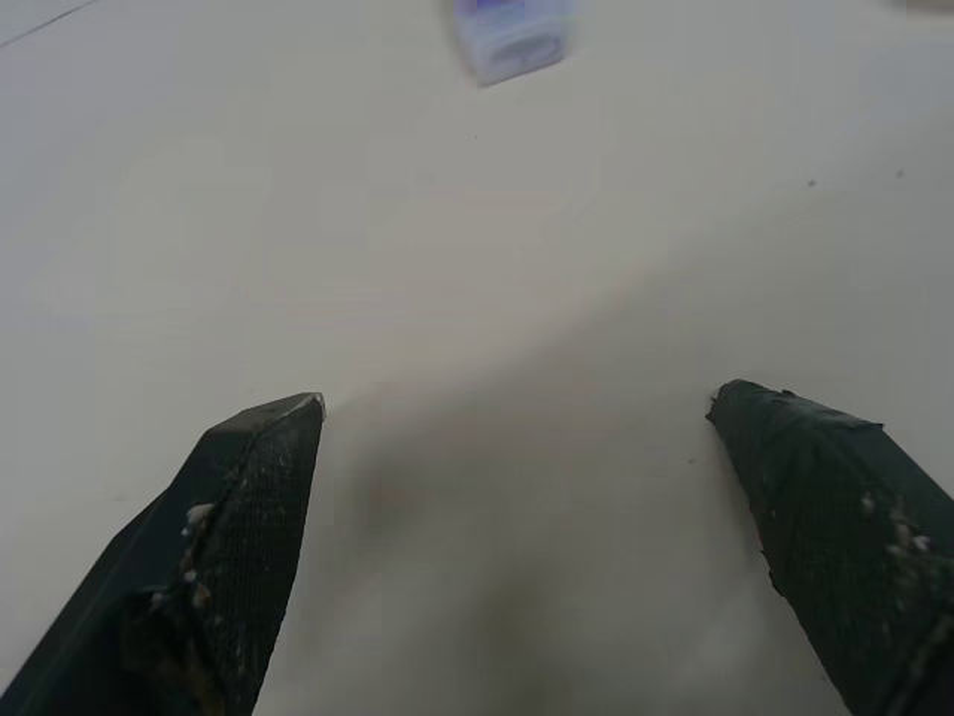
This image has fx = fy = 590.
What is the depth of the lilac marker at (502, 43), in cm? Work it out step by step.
Actual size ≈ 3.0 cm
Opposite edges: (455, 43), (570, 43)
Size in the image = 570 - 455 = 115 px
Depth = focal length · actual size / size in the image = 590 · 3.0 / 115 = 15.4 cm
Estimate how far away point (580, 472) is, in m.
0.104
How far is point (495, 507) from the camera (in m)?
0.103
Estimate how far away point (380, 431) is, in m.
0.110
